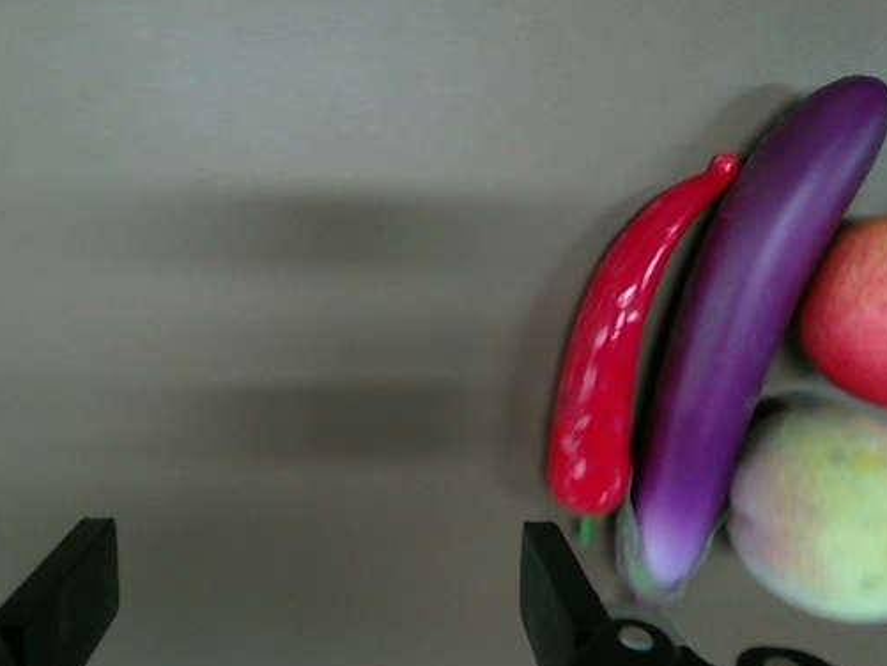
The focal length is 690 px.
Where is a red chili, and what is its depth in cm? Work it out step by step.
Pixel: (590, 452)
Edges: (566, 506), (679, 183)
Apparent size = √((679 - 566)² + (506 - 183)²) = 342 px
True size ≈ 14.1 cm
Depth = focal length × true size / apparent size = 690 × 14.1 / 342 = 28.4 cm
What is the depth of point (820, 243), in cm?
25.4
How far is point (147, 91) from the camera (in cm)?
26.4
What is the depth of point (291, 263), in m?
0.280
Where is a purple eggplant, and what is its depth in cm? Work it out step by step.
Pixel: (778, 218)
Edges: (627, 573), (840, 79)
Apparent size = √((840 - 627)² + (573 - 79)²) = 538 px
True size ≈ 21.5 cm
Depth = focal length × true size / apparent size = 690 × 21.5 / 538 = 27.6 cm
